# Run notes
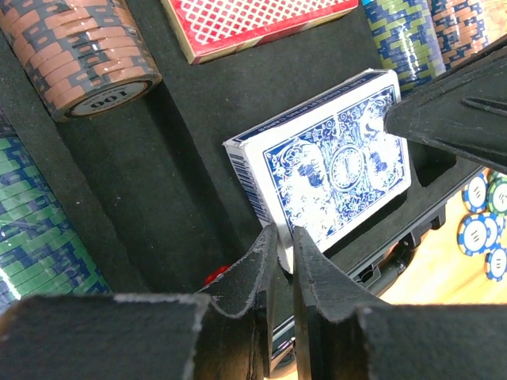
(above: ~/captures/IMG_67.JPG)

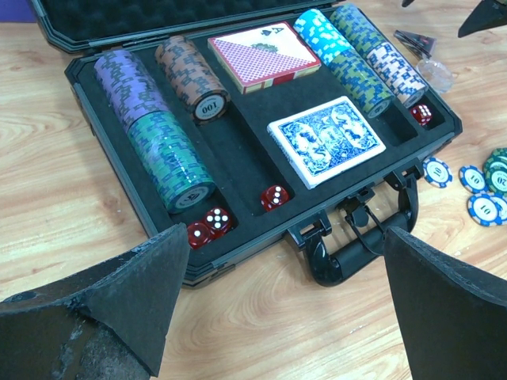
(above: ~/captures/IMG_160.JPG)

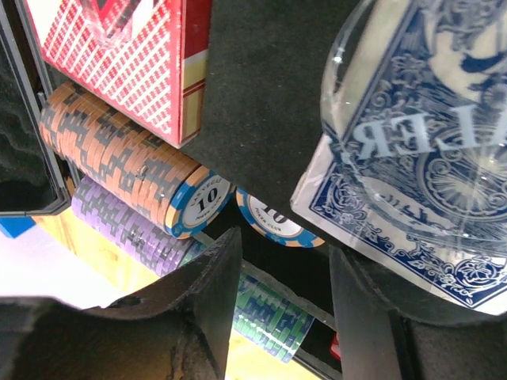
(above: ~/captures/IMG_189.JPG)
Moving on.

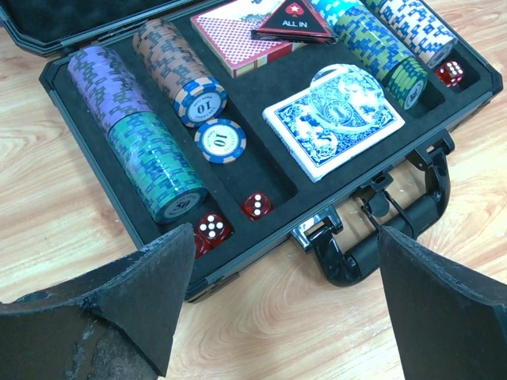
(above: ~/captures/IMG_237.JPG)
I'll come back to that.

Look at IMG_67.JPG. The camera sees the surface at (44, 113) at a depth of 12.0 cm.
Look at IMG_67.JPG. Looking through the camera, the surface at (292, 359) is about 19.3 cm away.
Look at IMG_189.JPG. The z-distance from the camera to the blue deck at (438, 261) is 8.7 cm.
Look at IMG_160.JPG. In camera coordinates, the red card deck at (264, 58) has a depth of 32.3 cm.
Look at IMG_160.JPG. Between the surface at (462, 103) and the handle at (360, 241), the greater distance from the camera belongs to the surface at (462, 103).
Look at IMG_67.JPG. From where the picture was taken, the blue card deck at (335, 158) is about 15.3 cm away.
